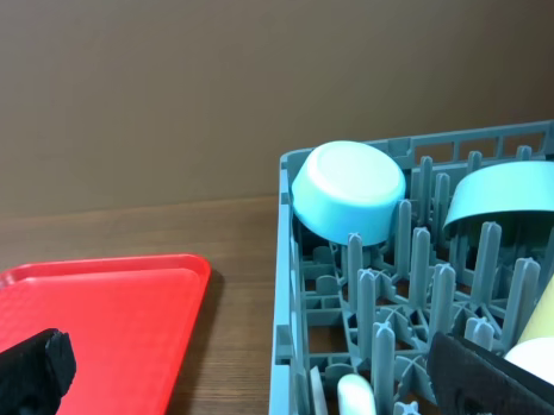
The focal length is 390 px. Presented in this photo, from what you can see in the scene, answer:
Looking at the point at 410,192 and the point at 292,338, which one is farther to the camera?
the point at 410,192

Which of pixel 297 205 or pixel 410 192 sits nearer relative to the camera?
pixel 297 205

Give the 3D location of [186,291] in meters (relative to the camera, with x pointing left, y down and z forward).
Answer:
(0.101, 0.094, 0.425)

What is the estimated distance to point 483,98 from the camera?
1.855 feet

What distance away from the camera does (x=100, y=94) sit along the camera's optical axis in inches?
22.74

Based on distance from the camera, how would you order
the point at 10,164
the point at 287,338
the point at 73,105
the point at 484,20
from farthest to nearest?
the point at 10,164, the point at 73,105, the point at 484,20, the point at 287,338

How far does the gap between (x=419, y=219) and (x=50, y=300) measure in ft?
1.430

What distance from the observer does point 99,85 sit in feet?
1.874

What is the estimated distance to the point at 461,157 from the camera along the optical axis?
498 millimetres

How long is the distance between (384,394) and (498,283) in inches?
6.97

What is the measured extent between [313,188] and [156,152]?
13.70 inches

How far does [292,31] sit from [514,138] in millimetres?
313

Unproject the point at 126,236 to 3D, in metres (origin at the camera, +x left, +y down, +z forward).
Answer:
(0.225, 0.043, 0.564)

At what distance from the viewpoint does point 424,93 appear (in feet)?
1.853

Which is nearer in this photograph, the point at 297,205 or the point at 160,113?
the point at 297,205

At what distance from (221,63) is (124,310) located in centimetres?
36.2

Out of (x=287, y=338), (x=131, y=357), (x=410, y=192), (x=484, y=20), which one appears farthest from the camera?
(x=484, y=20)

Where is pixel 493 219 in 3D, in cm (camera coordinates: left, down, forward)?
(-17.8, 1.0, 33.0)

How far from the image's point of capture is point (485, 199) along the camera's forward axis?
313 millimetres

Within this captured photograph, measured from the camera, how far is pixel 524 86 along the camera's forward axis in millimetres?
557

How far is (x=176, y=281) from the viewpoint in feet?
1.453

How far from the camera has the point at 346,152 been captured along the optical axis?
0.394 meters

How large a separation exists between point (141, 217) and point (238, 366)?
14.55 inches
